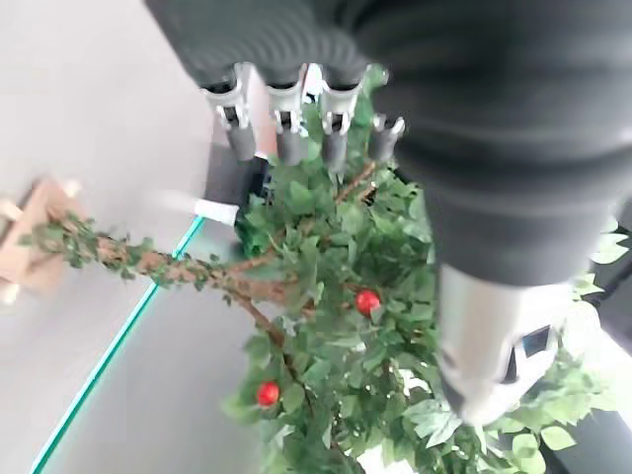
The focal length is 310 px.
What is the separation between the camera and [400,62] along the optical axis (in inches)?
2.38

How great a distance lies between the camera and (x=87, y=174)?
69.5 cm

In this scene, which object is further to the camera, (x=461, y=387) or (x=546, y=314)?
(x=461, y=387)

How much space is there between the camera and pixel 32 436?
780 millimetres

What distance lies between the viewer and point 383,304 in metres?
0.480

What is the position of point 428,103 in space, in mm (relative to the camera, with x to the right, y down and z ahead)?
(21, -30, 60)

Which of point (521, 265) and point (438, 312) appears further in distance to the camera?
point (438, 312)

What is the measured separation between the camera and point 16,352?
2.211 ft

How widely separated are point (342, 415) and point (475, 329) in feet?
1.614

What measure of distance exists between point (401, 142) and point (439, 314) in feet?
0.168

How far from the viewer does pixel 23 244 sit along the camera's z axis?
551 millimetres

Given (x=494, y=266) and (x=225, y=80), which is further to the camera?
(x=225, y=80)

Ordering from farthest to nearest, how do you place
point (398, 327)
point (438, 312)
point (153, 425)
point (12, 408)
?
point (153, 425) > point (12, 408) > point (398, 327) > point (438, 312)

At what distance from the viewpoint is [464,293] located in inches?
3.10

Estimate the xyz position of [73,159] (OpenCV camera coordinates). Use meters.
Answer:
(-0.519, -0.200, 0.644)

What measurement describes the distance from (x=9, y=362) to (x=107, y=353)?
41.5 centimetres

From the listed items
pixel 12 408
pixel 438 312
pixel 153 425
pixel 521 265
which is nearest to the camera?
pixel 521 265

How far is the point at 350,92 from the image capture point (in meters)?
0.133

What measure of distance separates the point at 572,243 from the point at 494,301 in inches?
0.80

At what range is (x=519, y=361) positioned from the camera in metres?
0.081

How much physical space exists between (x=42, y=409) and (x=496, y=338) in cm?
113.1

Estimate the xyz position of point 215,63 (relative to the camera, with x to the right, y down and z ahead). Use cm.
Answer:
(-2.8, -5.1, 8.2)

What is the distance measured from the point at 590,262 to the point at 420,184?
0.132 ft
